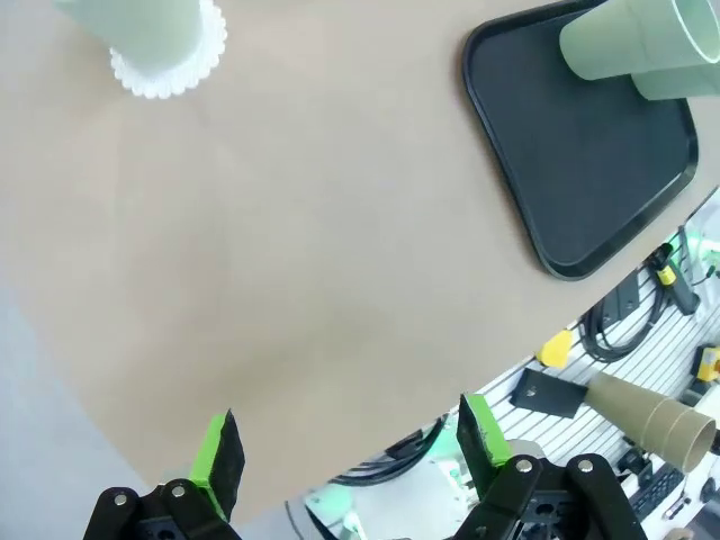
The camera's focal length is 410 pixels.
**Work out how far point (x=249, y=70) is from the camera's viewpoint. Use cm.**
It's about 28.0 centimetres away.

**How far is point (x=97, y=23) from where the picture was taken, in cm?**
Roughly 14.5 centimetres.

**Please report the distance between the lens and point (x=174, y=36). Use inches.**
Roughly 8.5 inches.

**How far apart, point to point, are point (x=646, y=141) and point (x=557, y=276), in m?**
About 0.222 metres, straight-line.

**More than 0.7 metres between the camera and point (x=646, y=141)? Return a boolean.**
false

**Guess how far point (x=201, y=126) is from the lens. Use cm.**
Looks like 28.0 centimetres.

